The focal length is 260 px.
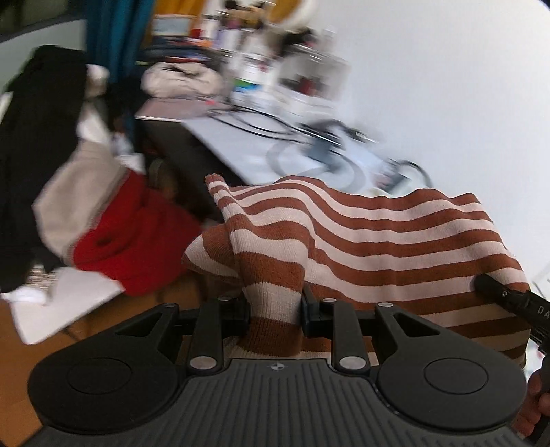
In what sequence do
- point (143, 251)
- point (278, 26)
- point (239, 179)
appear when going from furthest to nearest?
1. point (278, 26)
2. point (143, 251)
3. point (239, 179)

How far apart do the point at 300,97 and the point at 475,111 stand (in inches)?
20.81

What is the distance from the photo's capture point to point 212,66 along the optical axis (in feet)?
2.547

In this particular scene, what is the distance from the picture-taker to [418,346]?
0.202 feet

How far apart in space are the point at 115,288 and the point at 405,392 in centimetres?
58.0

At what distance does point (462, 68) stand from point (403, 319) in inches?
30.58

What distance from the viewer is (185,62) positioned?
690 millimetres

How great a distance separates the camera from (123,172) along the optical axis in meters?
0.579

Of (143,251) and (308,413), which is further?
(143,251)

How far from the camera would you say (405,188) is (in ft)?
2.125

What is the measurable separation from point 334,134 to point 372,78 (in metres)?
0.244

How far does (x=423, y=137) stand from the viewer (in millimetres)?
639

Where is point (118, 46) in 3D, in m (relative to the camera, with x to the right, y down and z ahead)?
(-0.638, -0.728, 0.681)

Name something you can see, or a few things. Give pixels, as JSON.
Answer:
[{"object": "striped sweater", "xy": [361, 237]}]

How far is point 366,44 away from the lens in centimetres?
63.5

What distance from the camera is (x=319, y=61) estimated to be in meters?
0.660

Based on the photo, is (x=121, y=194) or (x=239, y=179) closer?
(x=239, y=179)

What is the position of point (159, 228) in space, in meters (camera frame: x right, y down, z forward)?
(-0.276, 0.000, 0.557)
